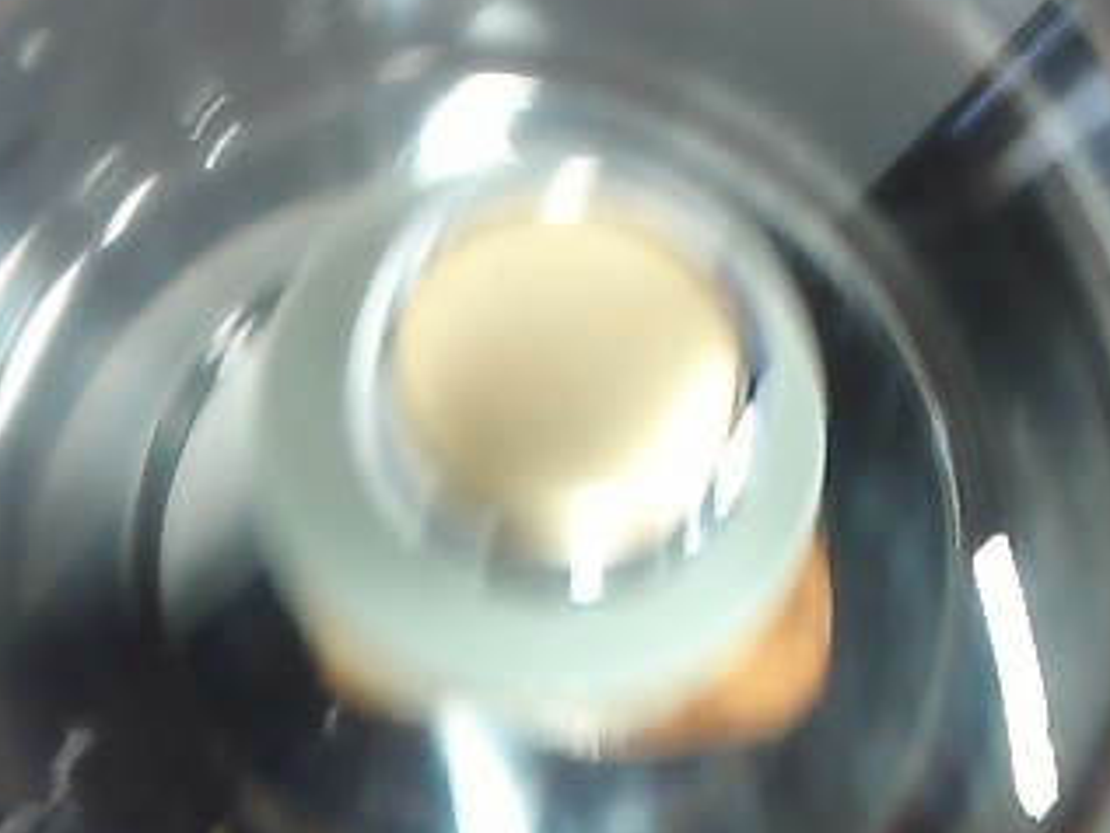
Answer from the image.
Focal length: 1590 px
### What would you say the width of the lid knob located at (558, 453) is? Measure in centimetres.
Roughly 3.9 centimetres.

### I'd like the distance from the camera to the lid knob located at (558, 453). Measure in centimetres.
I'd say 17.1 centimetres.

